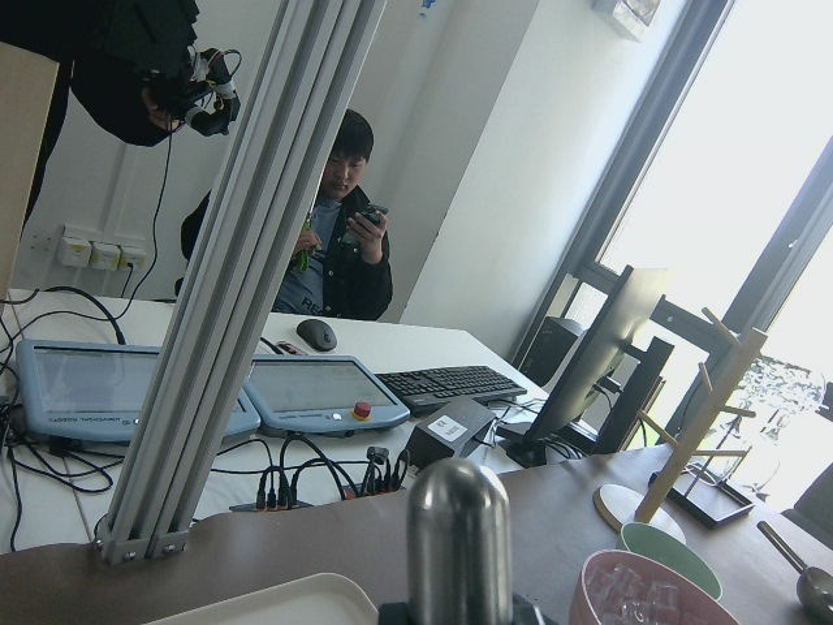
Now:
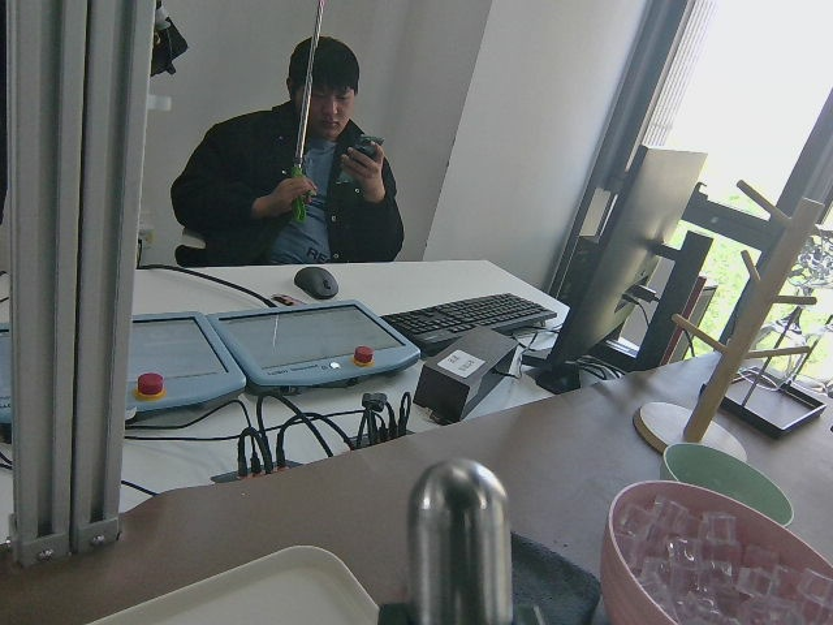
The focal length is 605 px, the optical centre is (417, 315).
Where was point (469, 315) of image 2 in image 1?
[451, 383]
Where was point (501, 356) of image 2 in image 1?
[481, 425]
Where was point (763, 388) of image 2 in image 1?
[703, 483]
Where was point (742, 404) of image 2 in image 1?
[685, 494]
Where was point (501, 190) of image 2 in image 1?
[481, 265]
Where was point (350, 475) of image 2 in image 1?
[362, 518]
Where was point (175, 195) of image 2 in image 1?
[184, 231]
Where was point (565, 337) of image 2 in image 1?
[543, 417]
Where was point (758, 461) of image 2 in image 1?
[694, 546]
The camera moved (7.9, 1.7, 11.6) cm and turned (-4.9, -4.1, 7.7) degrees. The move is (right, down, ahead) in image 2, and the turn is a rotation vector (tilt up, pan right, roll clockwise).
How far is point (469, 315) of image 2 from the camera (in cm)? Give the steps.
Match in image 1: (451, 383)
Lens distortion: small
With the camera's turn undone = (451, 383) rotated by (4.9, 4.1, -7.7) degrees = (500, 323)
Parallax in x = 500 − 469 = 31 px
Pixels from centre = 500 − 417 = 83 px
Depth = (focal length × move right − pixels from centre × move ahead) ÷ parallax = (605 × 7.9 − 83 × 11.6) ÷ 31 = (4779.5 − 962.8) ÷ 31 = 3816.7 ÷ 31 = 123.1 cm
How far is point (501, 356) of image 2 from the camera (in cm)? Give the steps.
Match in image 1: (481, 425)
Lens distortion: small
With the camera's turn undone = (481, 425) rotated by (4.9, 4.1, -7.7) degrees = (535, 361)
Parallax in x = 535 − 501 = 34 px
Pixels from centre = 535 − 417 = 118 px
Depth = (focal length × move right − pixels from centre × move ahead) ÷ parallax = (605 × 7.9 − 118 × 11.6) ÷ 34 = (4779.5 − 1368.8) ÷ 34 = 3410.7 ÷ 34 = 100.3 cm
